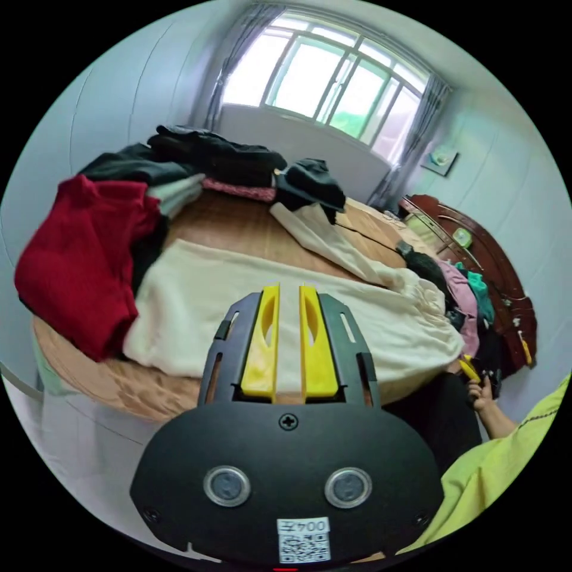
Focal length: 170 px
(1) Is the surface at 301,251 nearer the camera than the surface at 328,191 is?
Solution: Yep.
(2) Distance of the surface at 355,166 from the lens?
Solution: 1689 mm.
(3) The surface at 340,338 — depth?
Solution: 82 mm.
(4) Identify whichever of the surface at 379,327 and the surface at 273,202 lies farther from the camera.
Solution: The surface at 273,202.
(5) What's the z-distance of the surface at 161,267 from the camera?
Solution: 269 mm.
